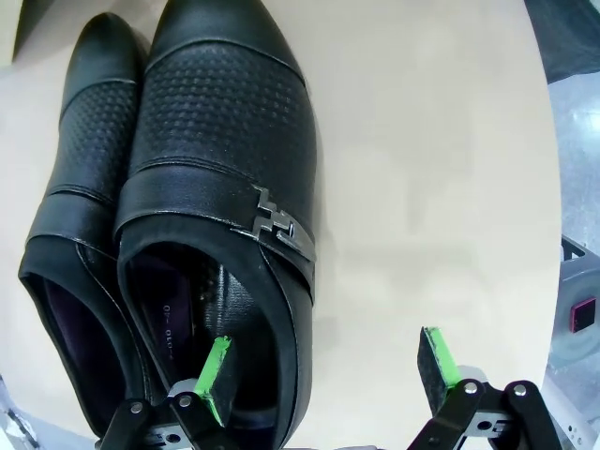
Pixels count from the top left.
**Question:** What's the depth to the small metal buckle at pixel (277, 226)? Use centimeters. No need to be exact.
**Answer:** 13 centimeters

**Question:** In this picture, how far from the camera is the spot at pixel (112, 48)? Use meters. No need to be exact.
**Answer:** 0.16 meters

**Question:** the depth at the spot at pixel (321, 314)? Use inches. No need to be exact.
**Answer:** 8 inches

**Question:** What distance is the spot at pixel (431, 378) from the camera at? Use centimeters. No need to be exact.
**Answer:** 11 centimeters

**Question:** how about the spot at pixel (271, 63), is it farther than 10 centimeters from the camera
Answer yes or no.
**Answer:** yes

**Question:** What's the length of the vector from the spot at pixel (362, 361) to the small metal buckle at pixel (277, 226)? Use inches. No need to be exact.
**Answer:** 5 inches

